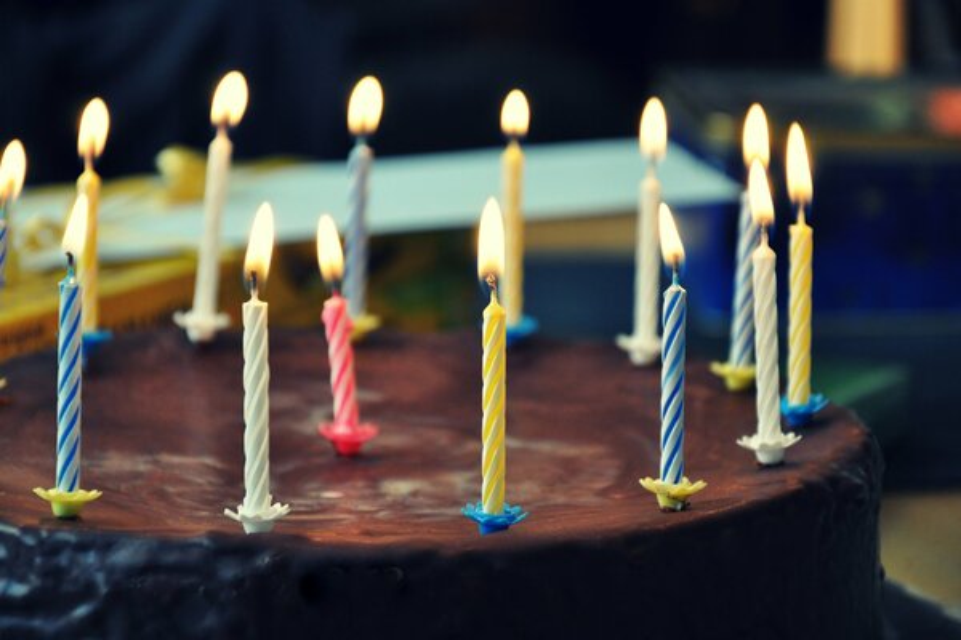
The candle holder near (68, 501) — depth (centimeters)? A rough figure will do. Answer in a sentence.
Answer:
From where the picture was taken, the candle holder near (68, 501) is about 81 centimeters away.
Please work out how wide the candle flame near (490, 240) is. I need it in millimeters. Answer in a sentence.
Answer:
To grasp the candle flame near (490, 240), the gripper must open about 6 millimeters.
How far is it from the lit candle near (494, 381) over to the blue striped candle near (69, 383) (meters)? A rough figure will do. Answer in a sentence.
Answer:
Going straight from the lit candle near (494, 381) to the blue striped candle near (69, 383) covers 0.11 meters.
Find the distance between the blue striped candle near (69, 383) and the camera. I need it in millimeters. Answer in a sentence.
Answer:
From where the picture was taken, the blue striped candle near (69, 383) is about 813 millimeters away.
